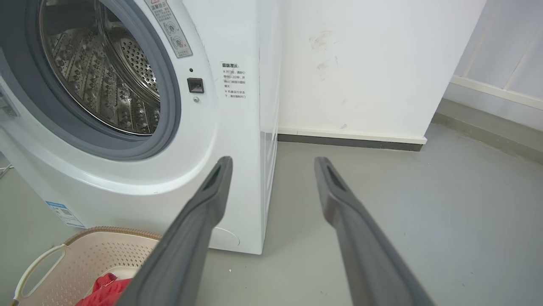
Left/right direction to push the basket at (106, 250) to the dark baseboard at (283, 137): right.
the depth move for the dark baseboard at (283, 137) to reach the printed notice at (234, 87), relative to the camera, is closer
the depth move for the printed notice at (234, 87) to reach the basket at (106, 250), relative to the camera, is farther
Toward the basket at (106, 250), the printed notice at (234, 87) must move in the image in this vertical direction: down.
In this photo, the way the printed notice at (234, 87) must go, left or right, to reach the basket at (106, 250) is left.
